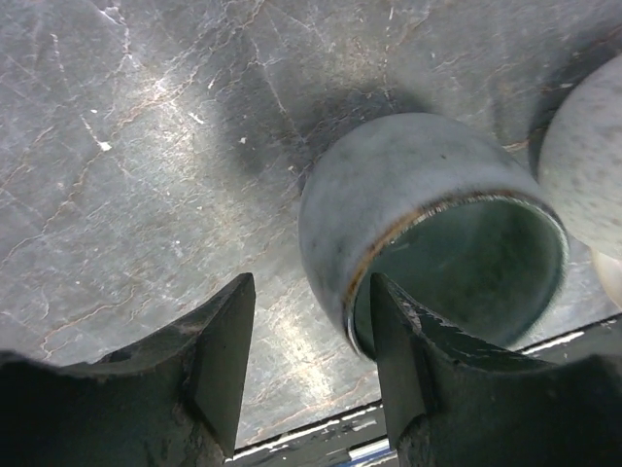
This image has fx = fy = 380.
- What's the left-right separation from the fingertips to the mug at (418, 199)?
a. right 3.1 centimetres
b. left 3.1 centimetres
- a
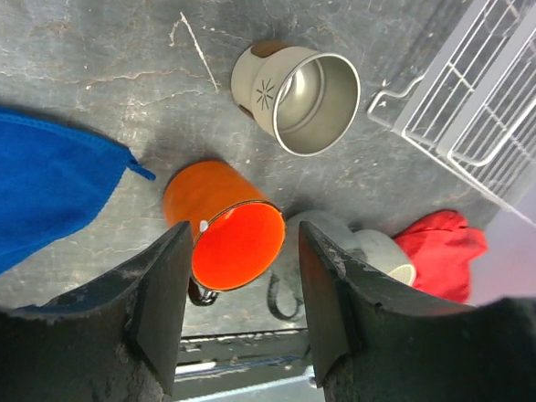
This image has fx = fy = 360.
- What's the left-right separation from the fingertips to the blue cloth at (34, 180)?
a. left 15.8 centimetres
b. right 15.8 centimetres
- a
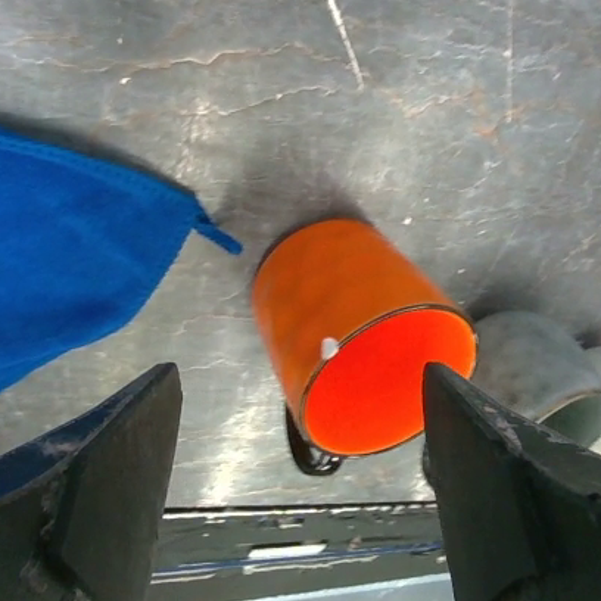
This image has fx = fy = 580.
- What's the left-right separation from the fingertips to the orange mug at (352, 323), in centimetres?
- right 2.0 centimetres
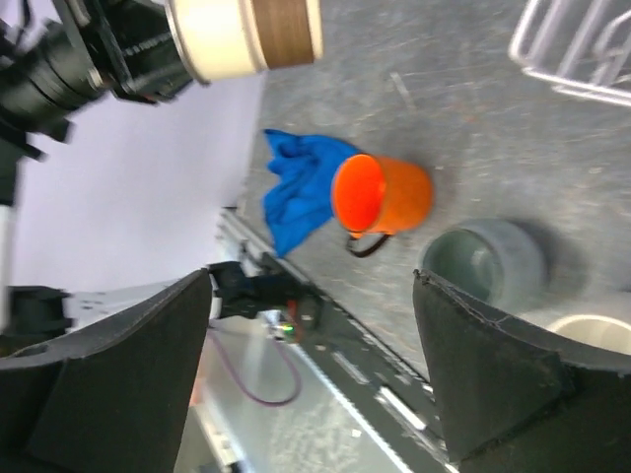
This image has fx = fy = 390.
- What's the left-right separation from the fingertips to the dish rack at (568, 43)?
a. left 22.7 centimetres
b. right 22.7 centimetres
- b
